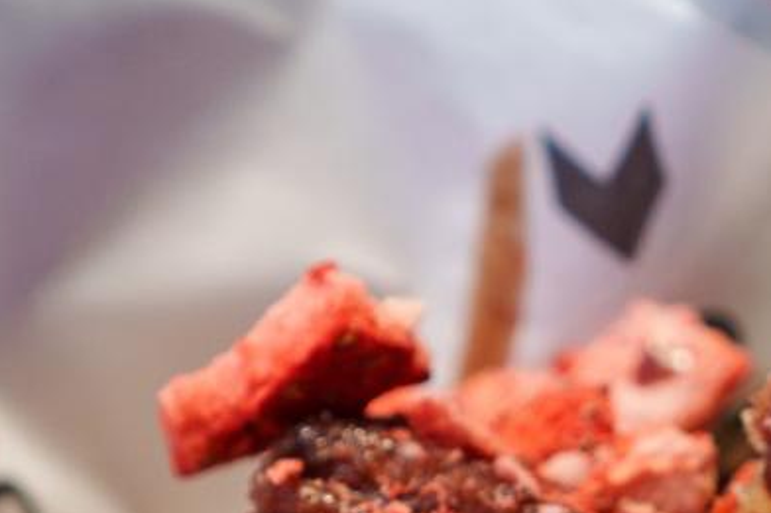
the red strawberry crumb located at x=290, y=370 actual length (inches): 0.7
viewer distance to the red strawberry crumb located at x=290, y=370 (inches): 7.5
